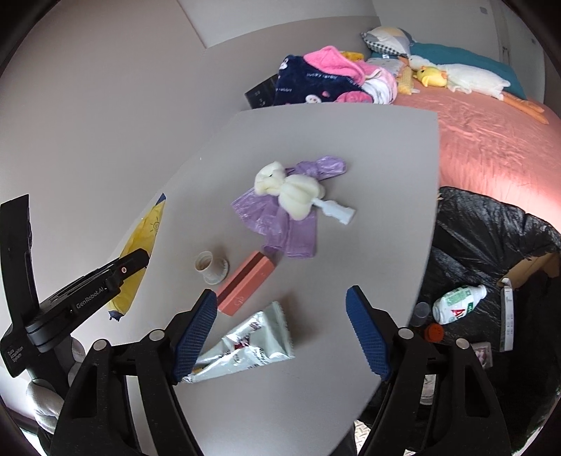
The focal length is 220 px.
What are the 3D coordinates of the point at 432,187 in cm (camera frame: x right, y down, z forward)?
(16.7, -5.4, 19.0)

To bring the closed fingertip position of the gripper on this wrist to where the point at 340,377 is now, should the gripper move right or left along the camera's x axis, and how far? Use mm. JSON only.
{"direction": "right", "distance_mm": 44}

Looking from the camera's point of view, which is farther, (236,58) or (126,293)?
(236,58)

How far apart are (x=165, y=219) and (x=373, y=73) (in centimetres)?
84.8

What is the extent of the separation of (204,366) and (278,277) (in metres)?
0.11

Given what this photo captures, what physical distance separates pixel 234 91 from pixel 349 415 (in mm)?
674

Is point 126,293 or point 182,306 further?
point 182,306

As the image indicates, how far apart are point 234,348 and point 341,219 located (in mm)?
152

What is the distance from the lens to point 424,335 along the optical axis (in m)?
0.32

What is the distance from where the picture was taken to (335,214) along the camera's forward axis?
207mm

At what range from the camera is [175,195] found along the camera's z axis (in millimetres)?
370

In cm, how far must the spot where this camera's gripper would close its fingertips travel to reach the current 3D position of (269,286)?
7.0

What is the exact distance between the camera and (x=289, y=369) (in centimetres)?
14.8

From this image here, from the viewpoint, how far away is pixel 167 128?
1.272 ft

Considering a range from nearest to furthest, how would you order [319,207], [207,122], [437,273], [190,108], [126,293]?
[126,293], [319,207], [437,273], [190,108], [207,122]

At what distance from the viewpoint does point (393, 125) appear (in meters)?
0.27

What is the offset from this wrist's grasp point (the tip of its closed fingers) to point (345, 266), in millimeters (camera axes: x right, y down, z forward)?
(56, -10, 53)

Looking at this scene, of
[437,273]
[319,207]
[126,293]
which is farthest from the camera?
[437,273]

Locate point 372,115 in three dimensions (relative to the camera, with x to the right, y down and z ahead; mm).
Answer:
(156, -204, 300)

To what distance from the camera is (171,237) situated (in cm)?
30.0

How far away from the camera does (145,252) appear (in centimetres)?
18.2

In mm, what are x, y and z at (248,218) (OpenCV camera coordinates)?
(-38, -20, 251)

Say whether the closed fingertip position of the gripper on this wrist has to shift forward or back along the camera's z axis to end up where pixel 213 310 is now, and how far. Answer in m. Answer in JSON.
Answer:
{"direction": "back", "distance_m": 0.026}

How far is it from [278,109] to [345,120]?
18.9cm

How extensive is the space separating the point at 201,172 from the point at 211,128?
18.1 centimetres

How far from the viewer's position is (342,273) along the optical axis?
0.18 m

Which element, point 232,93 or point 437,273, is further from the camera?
point 232,93
